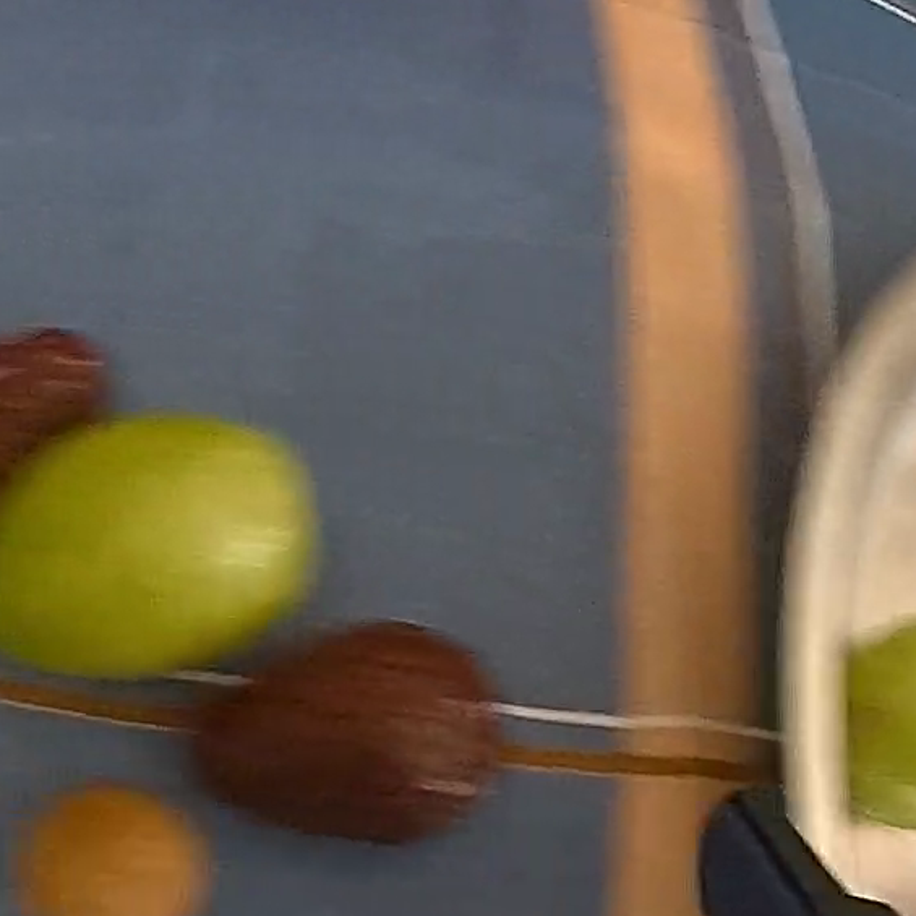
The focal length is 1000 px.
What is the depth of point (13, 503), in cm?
13.4
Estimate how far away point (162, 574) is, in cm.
13.0
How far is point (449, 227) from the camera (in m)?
0.181
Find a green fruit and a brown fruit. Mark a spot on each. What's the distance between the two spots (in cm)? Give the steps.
Green fruit: at (153, 540), depth ~ 12.9 cm
Brown fruit: at (368, 731), depth ~ 13.0 cm
Gap across the image ~ 3.8 cm
Depth gap = 13.0 - 12.9 = 0.1 cm
Total distance = sqrt(gap across the image**2 + depth gap**2) = sqrt(3.8**2 + 0.1**2) = 3.8 cm
